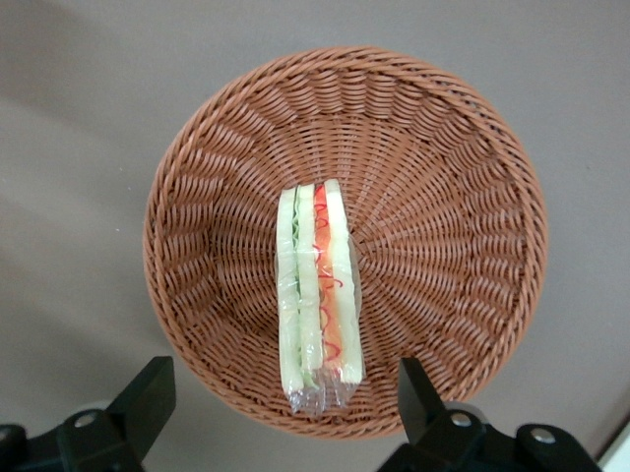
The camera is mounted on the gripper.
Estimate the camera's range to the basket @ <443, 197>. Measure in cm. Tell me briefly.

The basket @ <443, 197> appears at a camera distance of 30.3 centimeters.

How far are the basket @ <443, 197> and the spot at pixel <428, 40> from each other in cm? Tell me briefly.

Measured in 3D, the distance from the basket @ <443, 197> to the spot at pixel <428, 40> is 12.5 centimeters.

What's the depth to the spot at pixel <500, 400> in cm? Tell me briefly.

The range from the camera to the spot at pixel <500, 400> is 35.6 centimeters.

